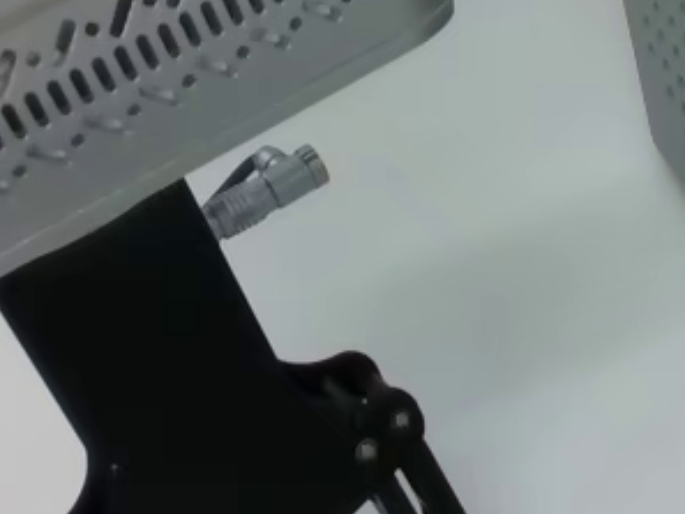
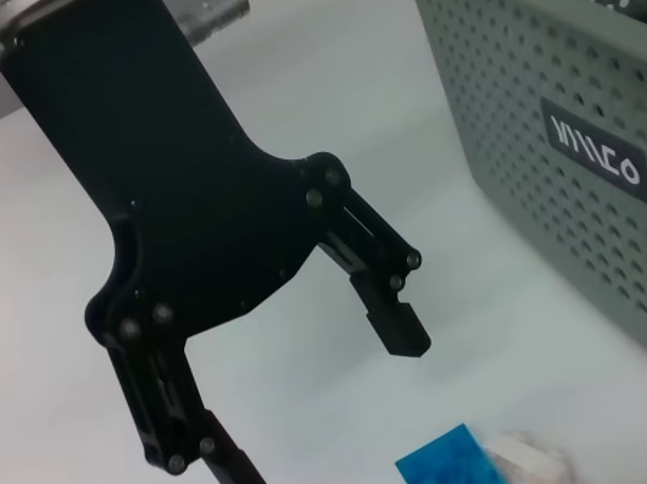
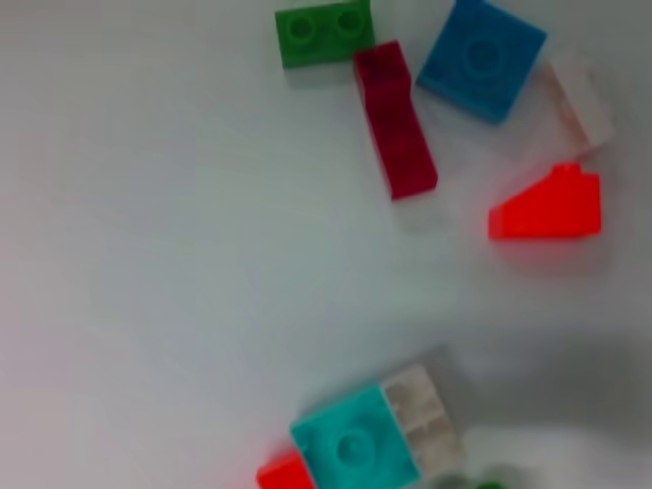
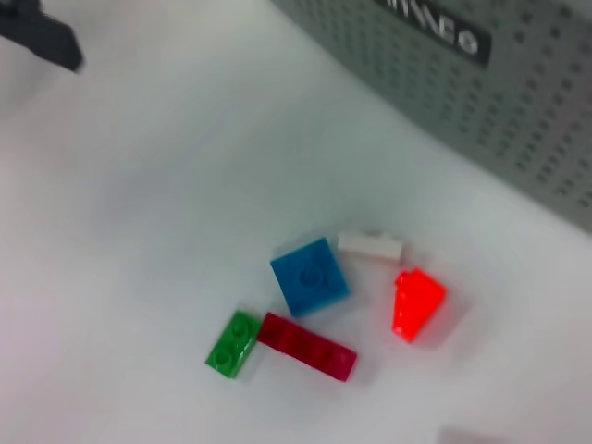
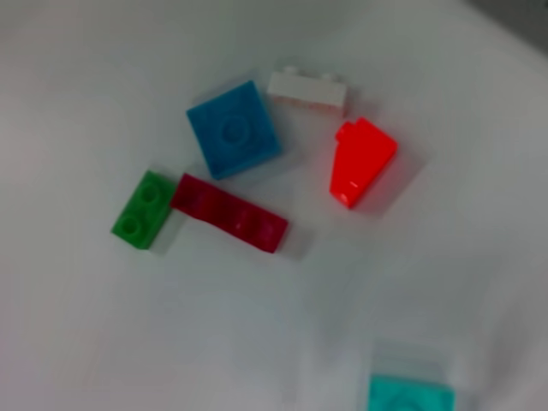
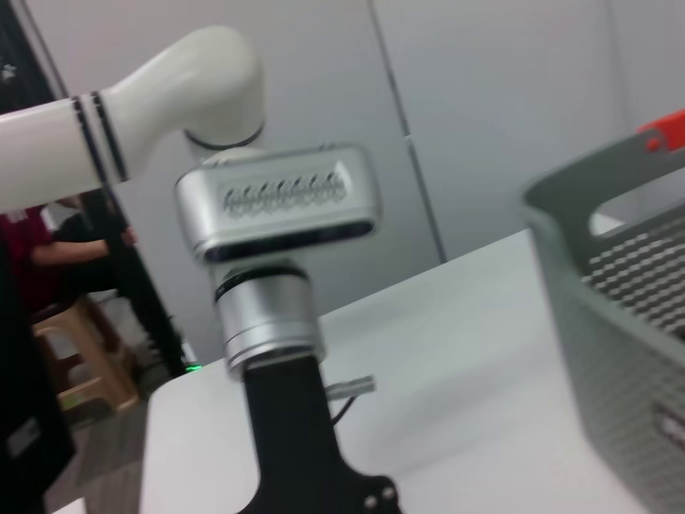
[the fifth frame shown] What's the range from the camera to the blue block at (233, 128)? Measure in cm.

21.8 cm

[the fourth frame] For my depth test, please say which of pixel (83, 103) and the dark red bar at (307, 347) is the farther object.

Pixel (83, 103)

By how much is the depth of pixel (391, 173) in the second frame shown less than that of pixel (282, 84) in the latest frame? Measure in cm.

34.1 cm

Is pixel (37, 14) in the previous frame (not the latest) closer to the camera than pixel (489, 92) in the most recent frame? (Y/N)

Y

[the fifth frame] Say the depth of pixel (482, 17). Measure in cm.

21.5 cm

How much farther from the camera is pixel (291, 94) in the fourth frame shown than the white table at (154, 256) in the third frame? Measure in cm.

11.8 cm

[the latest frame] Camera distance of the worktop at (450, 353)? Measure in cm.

63.6 cm

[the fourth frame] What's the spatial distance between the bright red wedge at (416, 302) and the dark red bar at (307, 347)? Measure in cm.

5.8 cm

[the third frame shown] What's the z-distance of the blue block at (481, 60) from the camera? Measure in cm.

20.5 cm

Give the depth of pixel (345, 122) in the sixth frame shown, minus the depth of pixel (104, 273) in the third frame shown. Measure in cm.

65.6 cm

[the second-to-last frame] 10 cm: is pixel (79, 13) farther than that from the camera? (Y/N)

Y

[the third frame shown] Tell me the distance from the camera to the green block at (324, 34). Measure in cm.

20.6 cm

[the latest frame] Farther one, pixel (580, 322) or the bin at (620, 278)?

The bin at (620, 278)

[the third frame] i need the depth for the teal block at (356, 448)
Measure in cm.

19.6 cm

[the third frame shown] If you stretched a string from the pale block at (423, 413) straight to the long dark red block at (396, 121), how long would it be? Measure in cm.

9.6 cm

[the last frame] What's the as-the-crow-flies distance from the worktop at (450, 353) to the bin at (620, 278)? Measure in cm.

19.9 cm

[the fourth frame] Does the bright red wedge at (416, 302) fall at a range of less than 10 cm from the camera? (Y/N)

N

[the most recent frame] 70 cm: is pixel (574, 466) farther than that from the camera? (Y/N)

N

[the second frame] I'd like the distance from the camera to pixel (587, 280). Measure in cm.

35.2 cm

